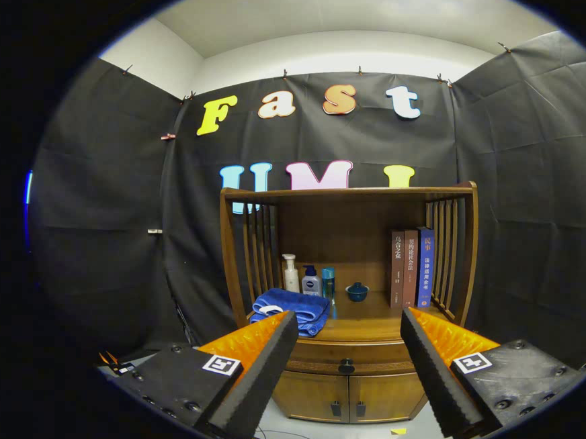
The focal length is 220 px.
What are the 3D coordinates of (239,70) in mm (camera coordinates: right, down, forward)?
(-535, -1322, 1324)

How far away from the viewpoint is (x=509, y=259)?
0.59 m

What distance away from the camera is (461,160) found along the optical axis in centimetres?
89.1

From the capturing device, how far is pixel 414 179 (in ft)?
3.21

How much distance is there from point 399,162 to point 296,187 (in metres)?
0.56

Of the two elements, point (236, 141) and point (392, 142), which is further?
point (236, 141)

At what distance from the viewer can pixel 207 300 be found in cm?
126.3

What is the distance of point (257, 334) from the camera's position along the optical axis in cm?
11.2

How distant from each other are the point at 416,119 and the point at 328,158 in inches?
22.99

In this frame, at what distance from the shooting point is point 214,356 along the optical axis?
0.246 feet

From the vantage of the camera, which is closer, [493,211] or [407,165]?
[493,211]

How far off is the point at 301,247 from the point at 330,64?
4.589 feet

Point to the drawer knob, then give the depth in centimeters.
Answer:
(345, 365), 37.9 centimeters

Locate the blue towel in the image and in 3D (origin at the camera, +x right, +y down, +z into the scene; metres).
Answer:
[306, 305], at (0.025, 0.252, 0.525)

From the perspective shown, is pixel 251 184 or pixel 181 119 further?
pixel 181 119

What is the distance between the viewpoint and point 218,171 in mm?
1242

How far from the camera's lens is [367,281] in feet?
2.39

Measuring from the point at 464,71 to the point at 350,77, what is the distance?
84.8 centimetres

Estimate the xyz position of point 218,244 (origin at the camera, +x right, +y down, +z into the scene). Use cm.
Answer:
(-43.8, 16.0, 121.2)
